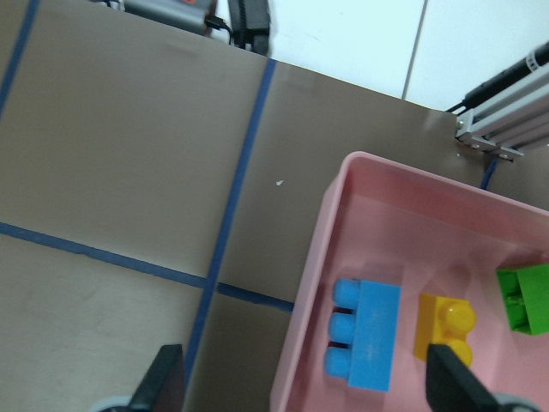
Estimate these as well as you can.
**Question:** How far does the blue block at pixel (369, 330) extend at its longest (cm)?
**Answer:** 9.4

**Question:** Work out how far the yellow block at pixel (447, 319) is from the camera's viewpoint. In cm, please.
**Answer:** 34.8

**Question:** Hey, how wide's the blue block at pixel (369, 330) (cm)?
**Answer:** 5.9

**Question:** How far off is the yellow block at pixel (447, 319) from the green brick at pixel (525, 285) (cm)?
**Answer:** 9.5

